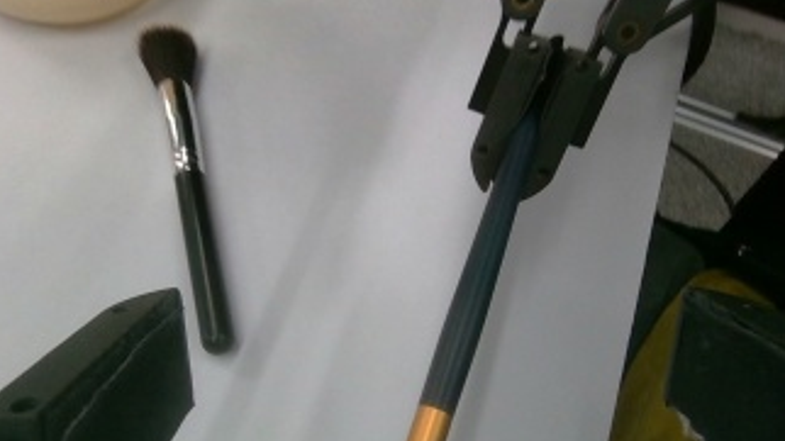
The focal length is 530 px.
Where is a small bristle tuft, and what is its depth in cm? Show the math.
Position in the image: (166, 42)
Edges: (140, 54), (196, 54)
Apparent span = 196 - 140 = 56 px
Real span ≈ 2.3 cm
Depth = focal length · real span / apparent span = 530 · 2.3 / 56 = 21.8 cm
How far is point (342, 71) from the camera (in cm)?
25.2
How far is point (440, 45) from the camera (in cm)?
26.6
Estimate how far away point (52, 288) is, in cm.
19.5
